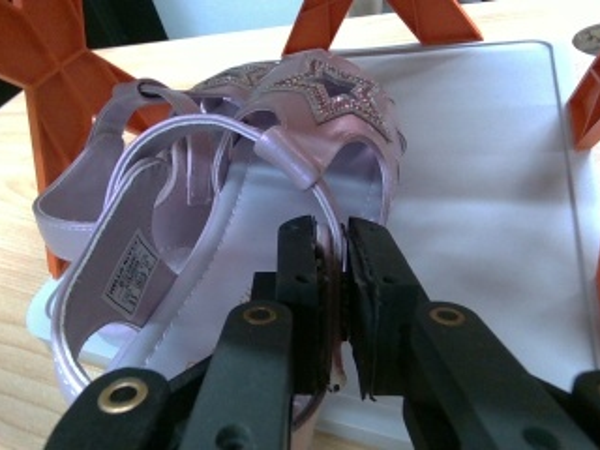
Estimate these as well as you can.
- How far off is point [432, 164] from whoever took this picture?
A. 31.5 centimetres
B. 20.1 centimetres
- B
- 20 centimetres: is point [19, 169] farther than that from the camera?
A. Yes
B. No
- A
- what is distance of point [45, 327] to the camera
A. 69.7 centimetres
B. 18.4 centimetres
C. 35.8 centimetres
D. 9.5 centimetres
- B
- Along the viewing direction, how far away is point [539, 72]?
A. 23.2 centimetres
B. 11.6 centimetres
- A
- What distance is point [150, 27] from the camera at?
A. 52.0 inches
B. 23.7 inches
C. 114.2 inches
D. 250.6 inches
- A
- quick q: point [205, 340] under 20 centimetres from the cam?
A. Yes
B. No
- A
